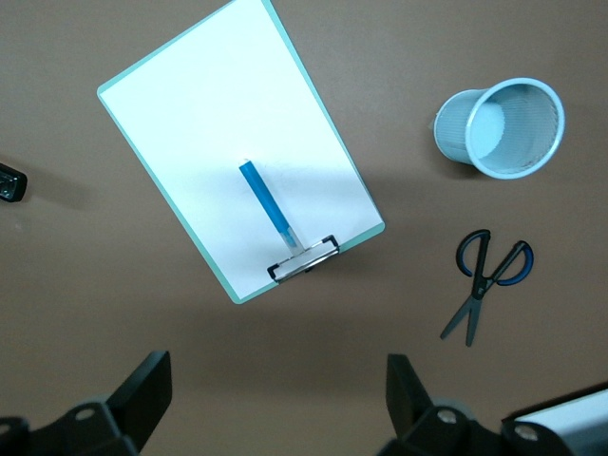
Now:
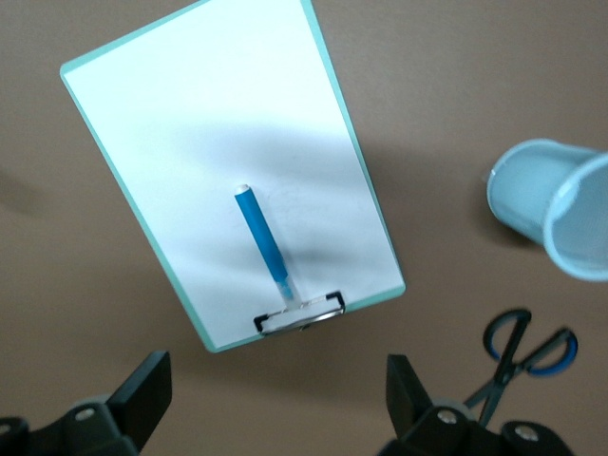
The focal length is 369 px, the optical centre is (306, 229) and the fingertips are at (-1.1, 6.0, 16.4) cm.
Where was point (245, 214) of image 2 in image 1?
[248, 181]
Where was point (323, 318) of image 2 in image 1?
[322, 260]
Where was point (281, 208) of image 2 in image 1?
[276, 173]
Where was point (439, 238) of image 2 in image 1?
[404, 180]
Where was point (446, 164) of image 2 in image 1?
[398, 120]
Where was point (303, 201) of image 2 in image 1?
[293, 165]
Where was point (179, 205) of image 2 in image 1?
[196, 183]
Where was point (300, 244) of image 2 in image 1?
[295, 200]
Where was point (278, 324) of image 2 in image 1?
[287, 270]
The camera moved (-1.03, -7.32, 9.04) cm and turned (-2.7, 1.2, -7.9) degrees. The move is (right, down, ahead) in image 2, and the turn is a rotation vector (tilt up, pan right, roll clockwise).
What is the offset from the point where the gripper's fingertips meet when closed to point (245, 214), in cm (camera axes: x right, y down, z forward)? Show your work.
Same point in image 1: (248, 181)
Lens distortion: small
Corrected for the turn = (248, 181) rotated by (2.7, -1.2, 7.9) degrees = (248, 155)
Shift in y = 155 - 214 = -59 px
Pixels from centre = 155 - 229 = -74 px
Depth = (focal length * move down - pixels from centre * move ahead) / shift = (369 * (-7.32) - (-74) * 9.04) / (-59) = (-2701.08 - (-668.96)) / (-59) = -2032.12 / (-59) = 34.4 cm
Right of the camera = (x - centre x) * depth / focal length = (245 - 306) * 34.4 / 369 = -5.7 cm
Down from the camera = (y - centre y) * depth / focal length = (214 - 229) * 34.4 / 369 = -1.4 cm
Offset = (right, down, depth) - fingertips = (-5.7, -1.4, 34.4) - (-1.1, 6.0, 16.4) = (-4.6, -7.4, 18.0) cm
Between the fingers? no
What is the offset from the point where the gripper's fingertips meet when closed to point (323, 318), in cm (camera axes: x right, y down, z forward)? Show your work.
Same point in image 1: (322, 260)
Lens distortion: small
Corrected for the turn = (322, 260) rotated by (2.7, -1.2, 7.9) degrees = (311, 244)
Shift in y = 244 - 318 = -74 px
Pixels from centre = 244 - 229 = 15 px
Depth = (focal length * move down - pixels from centre * move ahead) / shift = (369 * (-7.32) - 15 * 9.04) / (-74) = (-2701.08 - 135.6) / (-74) = -2836.68 / (-74) = 38.3 cm
Right of the camera = (x - centre x) * depth / focal length = (323 - 306) * 38.3 / 369 = 1.8 cm
Down from the camera = (y - centre y) * depth / focal length = (318 - 229) * 38.3 / 369 = 9.2 cm
Offset = (right, down, depth) - fingertips = (1.8, 9.2, 38.3) - (-1.1, 6.0, 16.4) = (2.9, 3.2, 21.9) cm
Between the fingers? no
